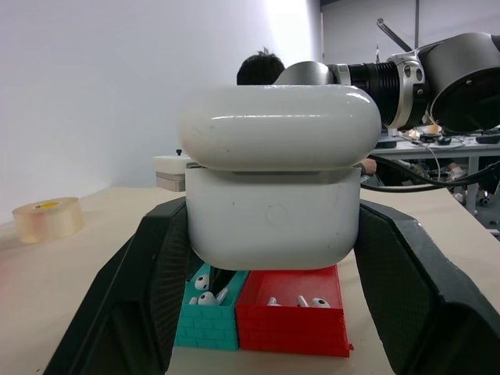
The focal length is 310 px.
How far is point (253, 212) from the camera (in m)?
0.082
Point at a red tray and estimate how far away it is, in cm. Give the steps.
Position in the image: (287, 328)
Edges: (237, 318), (343, 311)
Apparent size = sqrt((343 - 237)**2 + (318 - 311)**2) = 106 px
Real size ~ 7.0 cm
Depth = focal length * real size / apparent size = 310 * 7.0 / 106 = 20.5 cm
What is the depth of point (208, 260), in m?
0.087
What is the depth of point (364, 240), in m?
0.087
